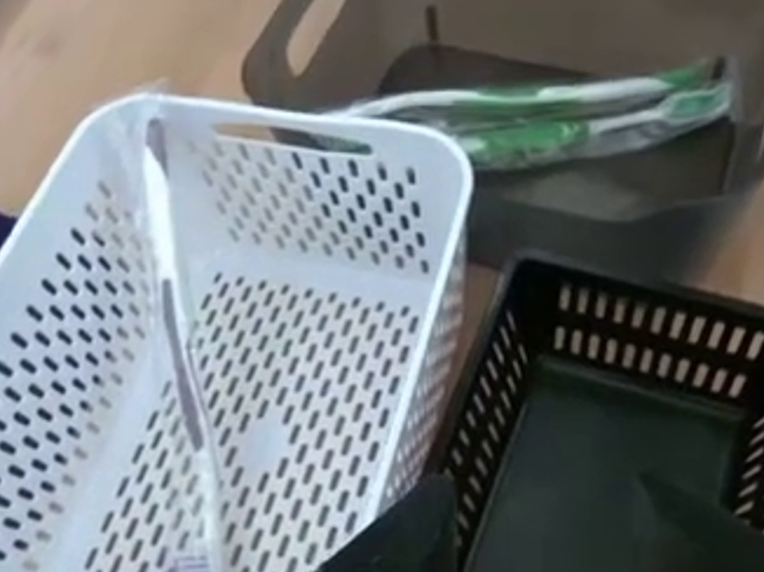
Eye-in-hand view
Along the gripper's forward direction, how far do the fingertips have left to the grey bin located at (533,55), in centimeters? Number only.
31.2
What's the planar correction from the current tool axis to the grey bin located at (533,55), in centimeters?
right: 2.1, then up: 7.2
